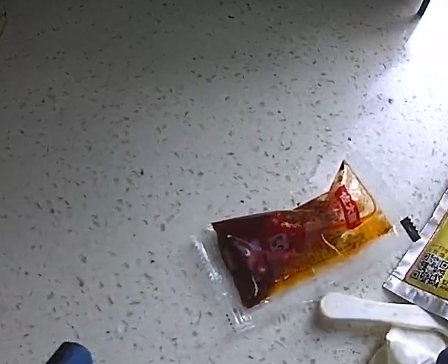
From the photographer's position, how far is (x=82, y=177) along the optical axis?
0.726 feet

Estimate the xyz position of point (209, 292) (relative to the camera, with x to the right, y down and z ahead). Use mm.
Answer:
(-8, 54, 195)

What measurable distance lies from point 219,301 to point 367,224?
0.084 metres

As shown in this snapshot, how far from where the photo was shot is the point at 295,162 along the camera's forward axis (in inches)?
8.77

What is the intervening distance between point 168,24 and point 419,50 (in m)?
0.178

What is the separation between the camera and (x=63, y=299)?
19.3cm

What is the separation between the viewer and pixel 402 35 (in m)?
0.264

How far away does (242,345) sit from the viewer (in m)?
0.183

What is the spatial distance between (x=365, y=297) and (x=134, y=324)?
0.118 m

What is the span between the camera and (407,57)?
255mm

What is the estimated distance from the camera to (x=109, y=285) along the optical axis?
0.197 metres

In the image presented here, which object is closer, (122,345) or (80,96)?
(122,345)

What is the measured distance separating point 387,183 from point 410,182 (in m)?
0.014

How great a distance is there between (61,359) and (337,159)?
180 mm

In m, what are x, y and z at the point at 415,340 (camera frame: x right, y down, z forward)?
(0.093, 0.076, 0.170)

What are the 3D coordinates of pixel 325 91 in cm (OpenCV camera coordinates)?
(6.2, -5.7, 24.2)

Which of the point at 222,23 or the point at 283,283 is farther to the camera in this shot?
the point at 222,23

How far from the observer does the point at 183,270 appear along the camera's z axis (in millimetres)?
200

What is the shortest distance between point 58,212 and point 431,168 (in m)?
0.217

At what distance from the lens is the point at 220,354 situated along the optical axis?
0.182m
